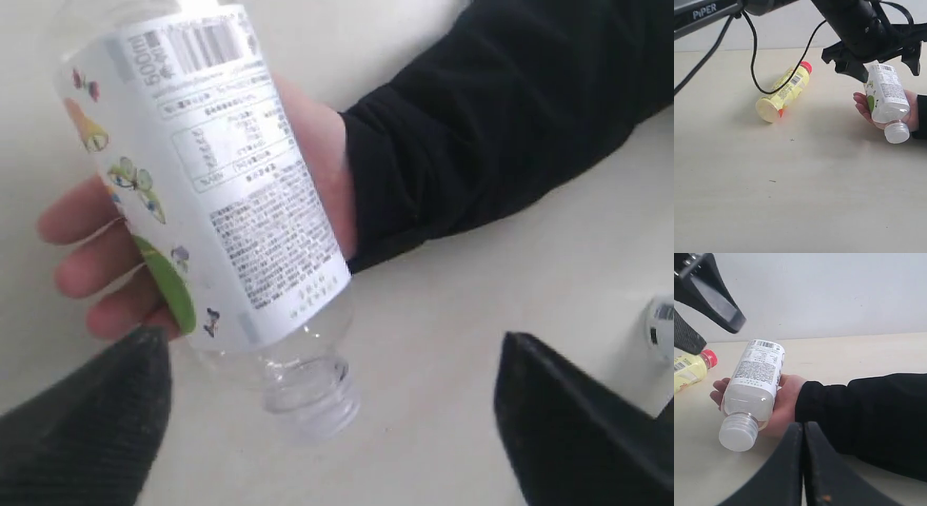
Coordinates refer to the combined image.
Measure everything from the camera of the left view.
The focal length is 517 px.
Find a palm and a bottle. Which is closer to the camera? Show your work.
Palm: at (317, 158), depth ~ 21.8 cm
Bottle: at (212, 179), depth ~ 15.0 cm
Depths: 15.0 < 21.8
Closer: bottle
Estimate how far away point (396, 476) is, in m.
0.330
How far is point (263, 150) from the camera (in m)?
0.157
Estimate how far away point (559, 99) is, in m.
0.262
